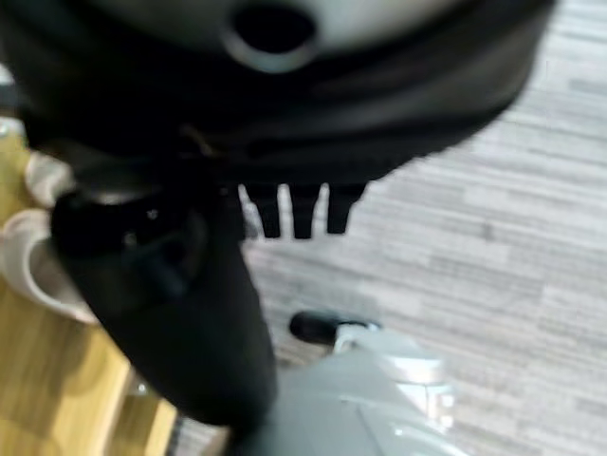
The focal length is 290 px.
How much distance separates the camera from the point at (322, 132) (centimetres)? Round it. Maybe 5 cm.
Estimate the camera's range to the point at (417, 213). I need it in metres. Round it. 0.60 m from the camera.
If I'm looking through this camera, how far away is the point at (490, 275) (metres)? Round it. The point at (490, 275) sits about 0.57 m away.
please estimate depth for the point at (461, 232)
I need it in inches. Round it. Somewhere near 23 in.
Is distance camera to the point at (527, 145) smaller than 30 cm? no
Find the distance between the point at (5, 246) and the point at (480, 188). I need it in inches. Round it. About 31 in.
